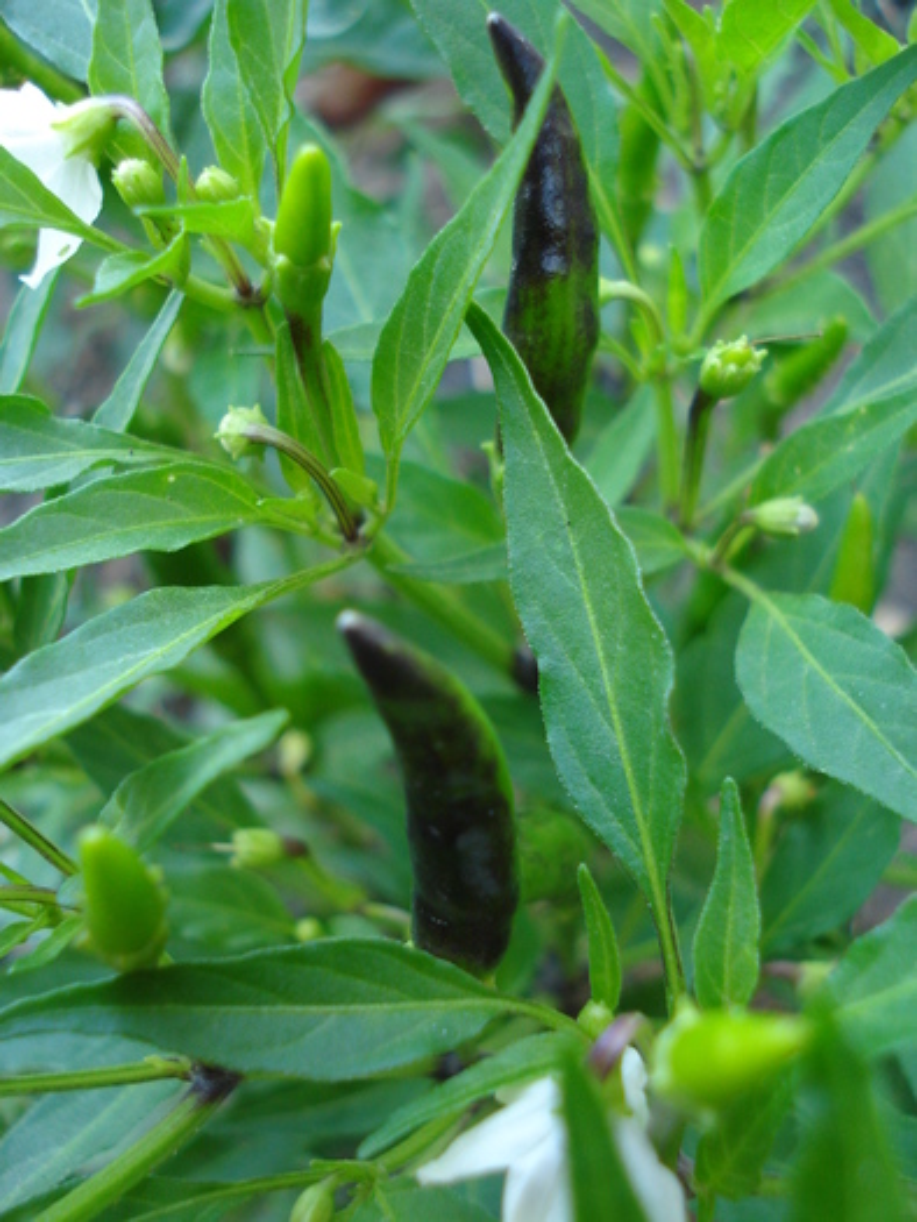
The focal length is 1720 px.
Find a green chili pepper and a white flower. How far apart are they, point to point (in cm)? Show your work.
Green chili pepper: pixel (552, 243), depth ≈ 17.1 cm
White flower: pixel (548, 1155), depth ≈ 14.0 cm
Gap across the image ≈ 8.1 cm
Depth gap = 17.1 − 14.0 = 3.1 cm
Distance = √(gap across the image² + depth gap²) = √(8.1² + 3.1²) = 8.7 cm
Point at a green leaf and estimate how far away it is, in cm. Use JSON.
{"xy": [589, 634], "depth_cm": 16.1}
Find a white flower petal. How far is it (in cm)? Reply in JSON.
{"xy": [496, 1139], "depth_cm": 14.2}
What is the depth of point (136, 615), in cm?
16.1
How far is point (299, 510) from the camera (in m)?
0.172
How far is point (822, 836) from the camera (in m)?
0.213
